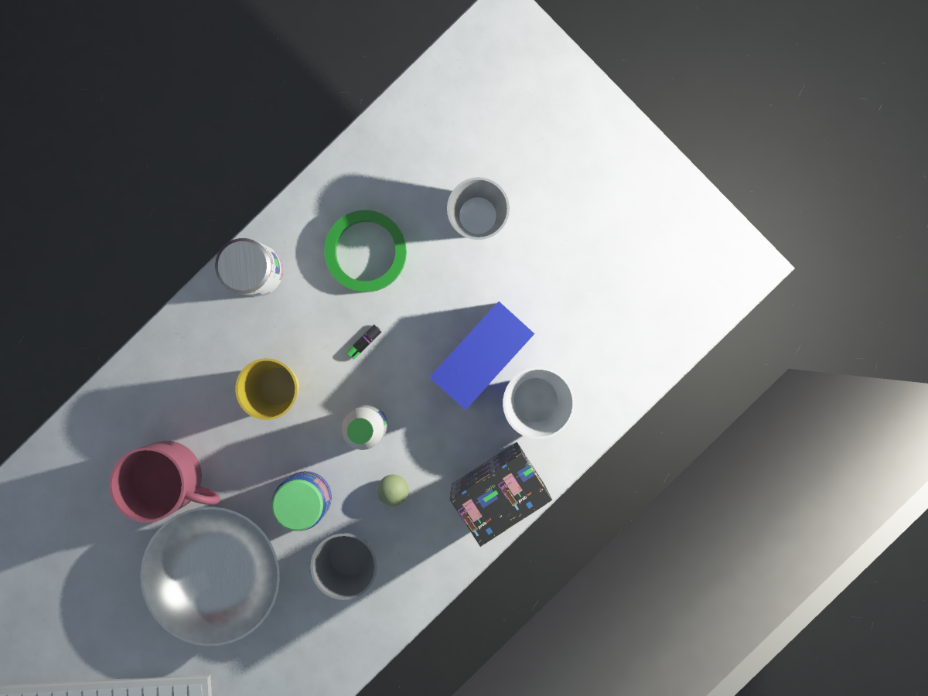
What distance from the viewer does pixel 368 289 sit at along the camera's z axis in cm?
179.7

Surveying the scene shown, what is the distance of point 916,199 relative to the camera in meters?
2.551

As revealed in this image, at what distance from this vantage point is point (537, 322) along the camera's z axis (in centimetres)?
182.0

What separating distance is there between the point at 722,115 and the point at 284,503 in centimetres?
122.1

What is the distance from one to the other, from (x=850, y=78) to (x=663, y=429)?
703 millimetres

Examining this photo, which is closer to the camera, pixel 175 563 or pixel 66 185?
pixel 175 563

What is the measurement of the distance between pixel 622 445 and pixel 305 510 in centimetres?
95.6

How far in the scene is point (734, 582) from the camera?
1.740 m

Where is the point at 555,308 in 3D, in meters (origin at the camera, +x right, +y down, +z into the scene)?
(0.116, -0.050, 1.820)

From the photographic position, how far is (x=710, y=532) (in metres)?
2.036

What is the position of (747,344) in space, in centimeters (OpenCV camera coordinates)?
(50.2, -0.6, 255.4)

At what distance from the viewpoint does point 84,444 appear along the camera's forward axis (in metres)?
1.824

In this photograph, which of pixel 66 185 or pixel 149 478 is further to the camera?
pixel 66 185

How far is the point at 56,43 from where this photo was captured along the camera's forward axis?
8.379 ft

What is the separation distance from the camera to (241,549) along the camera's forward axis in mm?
1819

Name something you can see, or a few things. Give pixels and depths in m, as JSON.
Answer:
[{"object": "cup", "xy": [266, 389], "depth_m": 1.818}, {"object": "box", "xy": [499, 494], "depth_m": 1.649}]

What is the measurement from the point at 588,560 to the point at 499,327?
93.8cm
